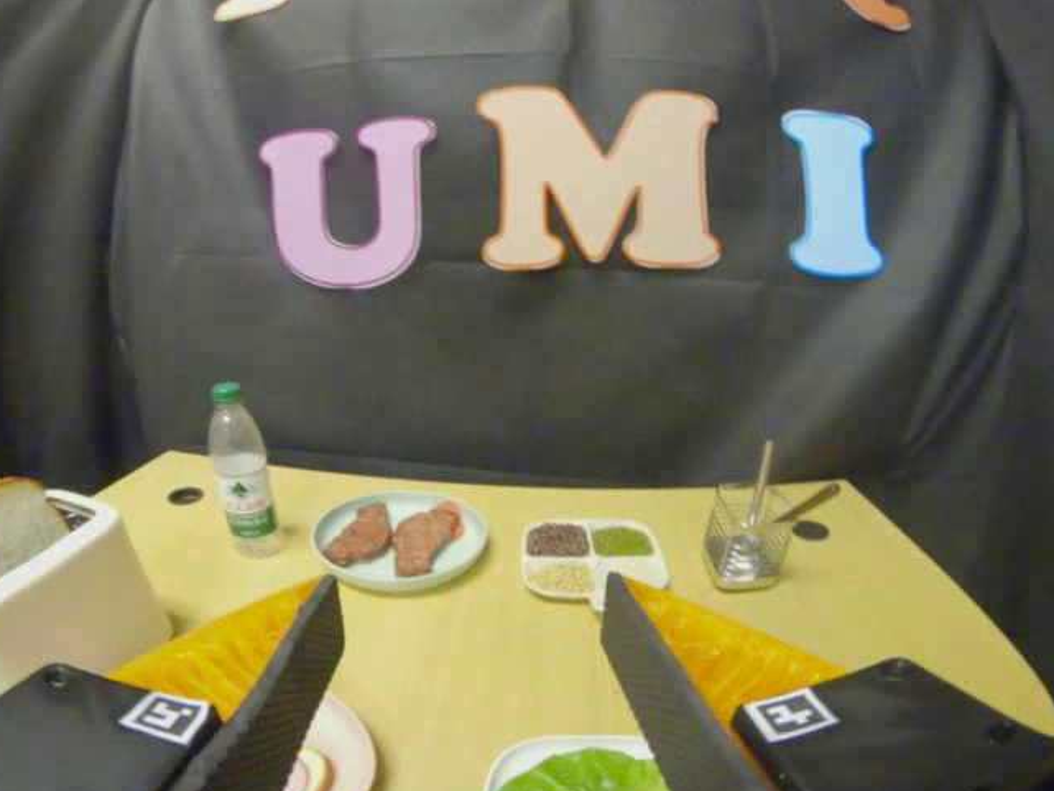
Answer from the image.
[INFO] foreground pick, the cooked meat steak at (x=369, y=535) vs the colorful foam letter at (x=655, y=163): the cooked meat steak
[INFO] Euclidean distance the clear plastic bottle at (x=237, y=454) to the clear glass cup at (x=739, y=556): 54.8 centimeters
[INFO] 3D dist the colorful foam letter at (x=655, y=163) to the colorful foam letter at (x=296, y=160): 59.6 centimeters
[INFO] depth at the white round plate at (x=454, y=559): 55.9 centimeters
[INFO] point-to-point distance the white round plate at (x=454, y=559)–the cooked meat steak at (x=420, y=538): 5.2 centimeters
